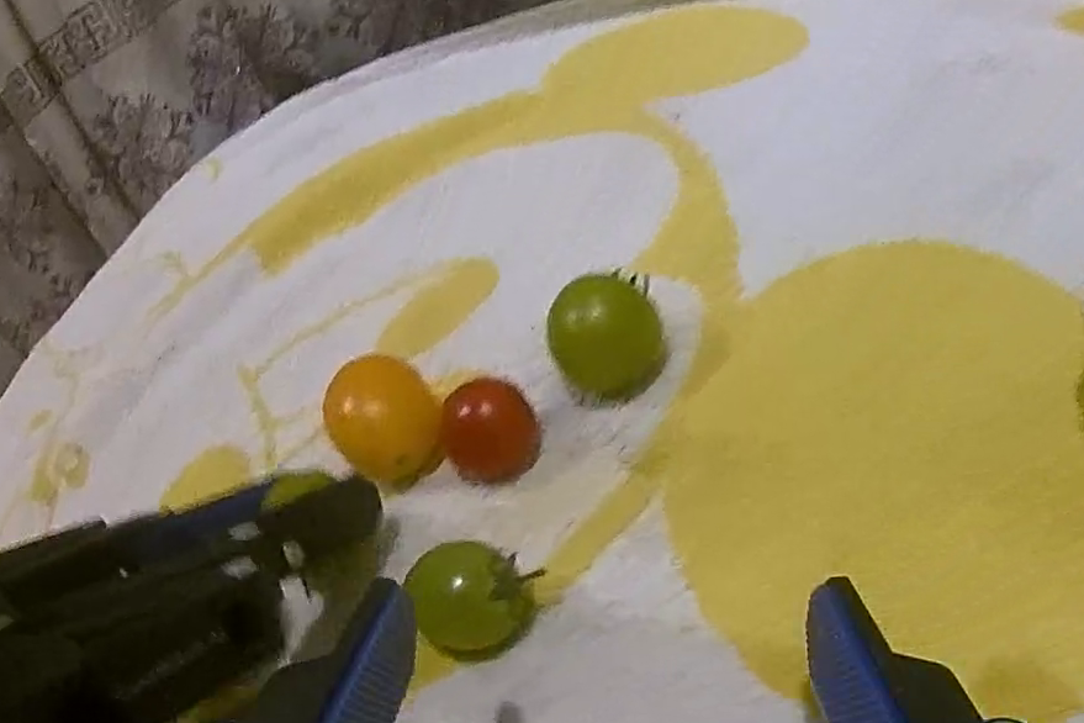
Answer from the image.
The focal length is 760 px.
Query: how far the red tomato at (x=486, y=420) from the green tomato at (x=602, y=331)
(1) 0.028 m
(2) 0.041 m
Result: 2
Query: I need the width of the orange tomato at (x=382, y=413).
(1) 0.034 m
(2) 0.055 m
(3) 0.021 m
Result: 1
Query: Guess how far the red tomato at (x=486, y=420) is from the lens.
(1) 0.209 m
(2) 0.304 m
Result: 1
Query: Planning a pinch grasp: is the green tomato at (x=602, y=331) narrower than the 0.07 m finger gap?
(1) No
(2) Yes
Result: 2
